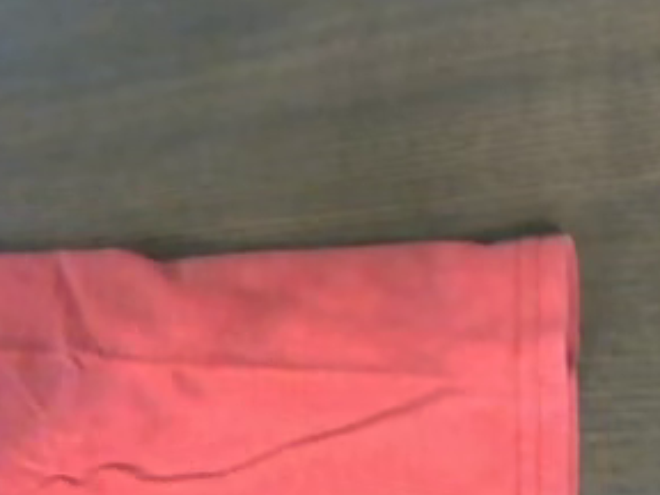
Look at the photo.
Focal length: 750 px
Q1. How far away from the viewer does point (411, 175) sit, in millimetres? Just the number.
A1. 239

Q2. How much farther into the scene does point (17, 191) lie than point (186, 333), in millimetres? Just the number.
A2. 40

Q3. Estimate the real-world distance between point (12, 285) and point (411, 175). In millimetres, please. Just the number.
A3. 146

Q4. How far is point (12, 285) from me, looking through this camera, in millimetres? Just the number.
A4. 281

Q5. Estimate, in the real 3D scene, the distance from point (642, 35) to point (205, 271). In millimetres, please. Just the number.
A5. 159

Q6. Compute the depth of point (205, 271) in camera coordinates. In millimetres, please. Just the number.
A6. 255

Q7. What depth does the camera see point (642, 35) at, in millimetres? Just the number.
A7. 224

Q8. Give me the range from the camera to point (104, 3). In millimetres, please. Just the number.
A8. 301

